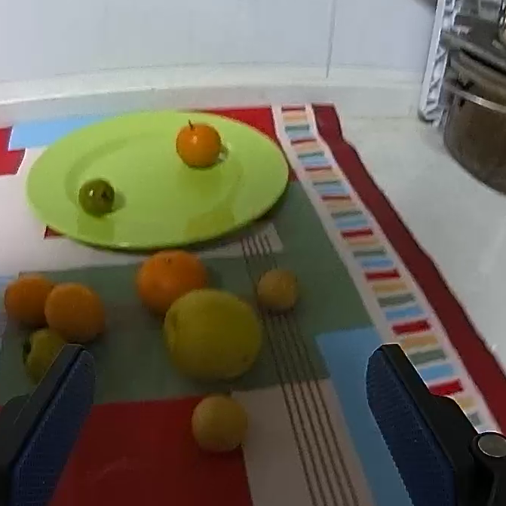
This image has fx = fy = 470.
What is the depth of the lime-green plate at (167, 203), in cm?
39.3
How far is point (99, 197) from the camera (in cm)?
33.9
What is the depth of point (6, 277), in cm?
30.0
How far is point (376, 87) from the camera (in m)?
0.518
